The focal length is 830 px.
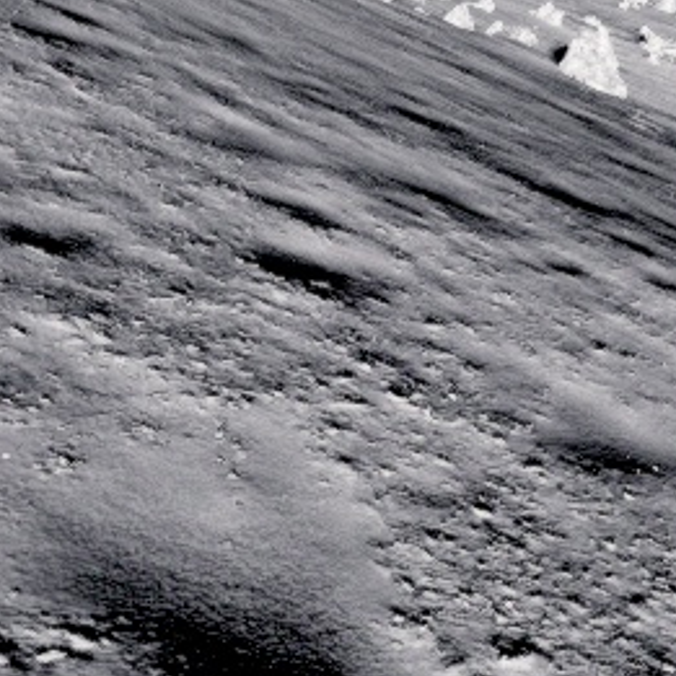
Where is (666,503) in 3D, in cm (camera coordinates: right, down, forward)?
(170, 85, 399)

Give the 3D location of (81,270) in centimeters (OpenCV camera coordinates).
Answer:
(-119, -28, 448)

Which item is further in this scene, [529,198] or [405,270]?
[529,198]

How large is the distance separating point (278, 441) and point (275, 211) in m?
2.80

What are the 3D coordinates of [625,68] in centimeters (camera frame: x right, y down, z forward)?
(906, -826, 2617)

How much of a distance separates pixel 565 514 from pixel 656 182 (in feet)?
33.4

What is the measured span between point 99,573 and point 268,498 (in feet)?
2.38

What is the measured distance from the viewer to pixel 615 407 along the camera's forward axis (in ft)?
15.9

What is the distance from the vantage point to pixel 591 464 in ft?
13.6

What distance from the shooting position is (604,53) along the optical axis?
21.1 m

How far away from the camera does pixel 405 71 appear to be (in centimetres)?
1316

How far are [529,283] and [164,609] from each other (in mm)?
4506

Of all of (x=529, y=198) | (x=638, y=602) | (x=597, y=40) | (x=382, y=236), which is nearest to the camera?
(x=638, y=602)

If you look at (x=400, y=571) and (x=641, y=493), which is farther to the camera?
(x=641, y=493)

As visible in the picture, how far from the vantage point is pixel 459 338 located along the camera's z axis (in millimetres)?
5104

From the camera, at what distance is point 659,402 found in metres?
5.13

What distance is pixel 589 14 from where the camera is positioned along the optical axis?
3579cm

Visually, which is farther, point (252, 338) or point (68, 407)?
point (252, 338)

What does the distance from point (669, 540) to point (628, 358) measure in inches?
86.1

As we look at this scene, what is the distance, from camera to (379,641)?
105 inches

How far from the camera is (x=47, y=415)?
3354 millimetres

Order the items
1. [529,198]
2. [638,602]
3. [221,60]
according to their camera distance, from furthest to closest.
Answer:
[221,60]
[529,198]
[638,602]

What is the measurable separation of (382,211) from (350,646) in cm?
465
